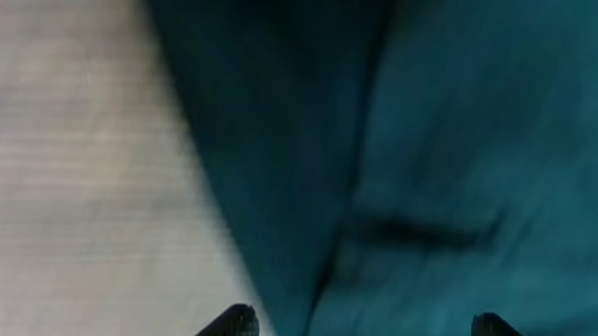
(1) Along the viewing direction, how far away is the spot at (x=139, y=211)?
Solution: 139mm, roughly.
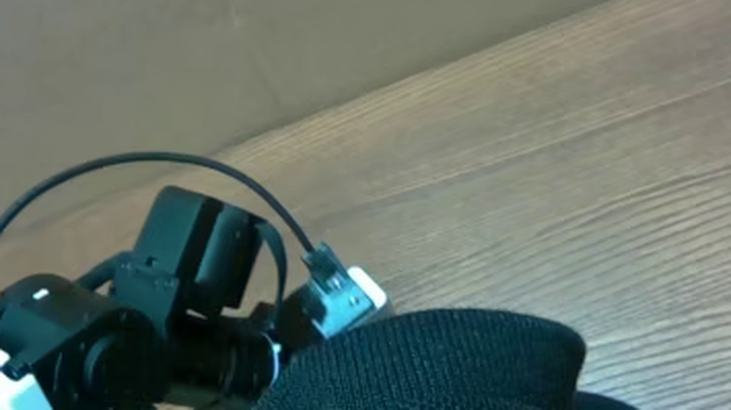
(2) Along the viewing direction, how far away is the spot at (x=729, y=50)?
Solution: 651mm, roughly.
